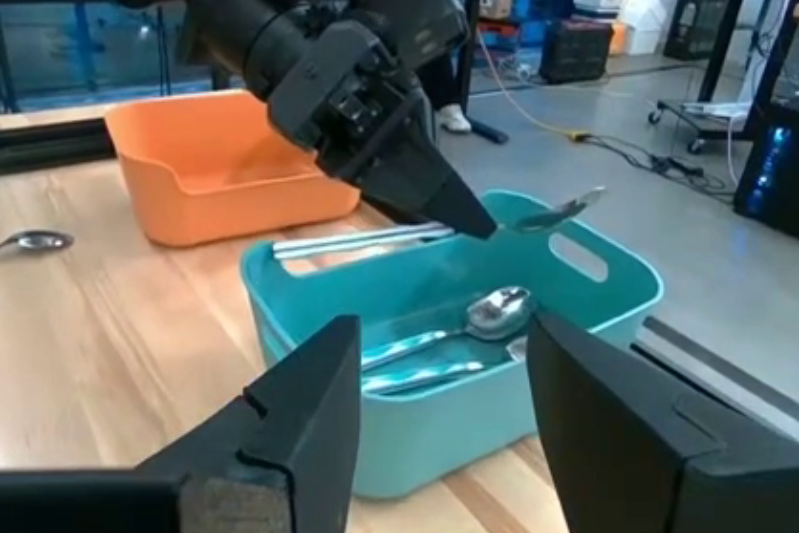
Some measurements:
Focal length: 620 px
Forward distance along the gripper's pointing direction, fingertips to the teal bin at (436,426)? A rough figure will do.
Answer:
0.12 metres
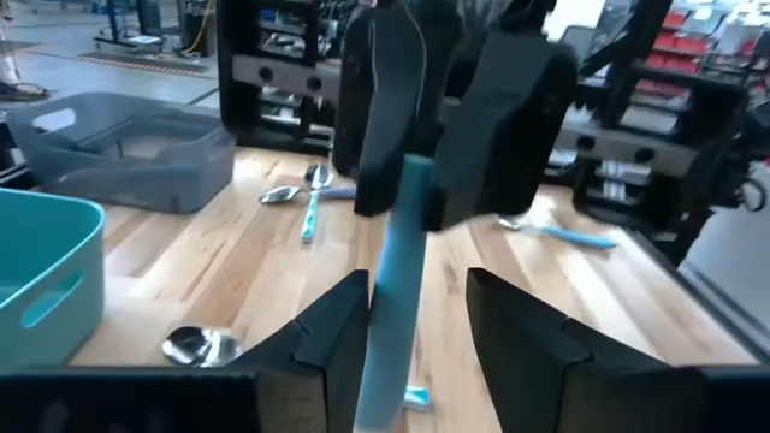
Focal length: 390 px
Forward distance along the gripper's pointing direction, fingertips to the light blue handle at (599,242)? A rough figure will do.
Answer:
0.34 metres
